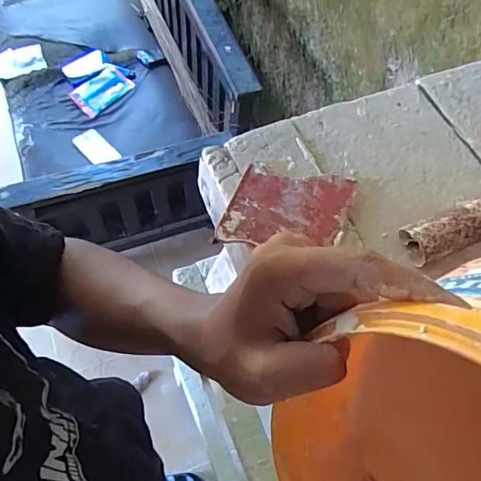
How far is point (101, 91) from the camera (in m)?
1.429
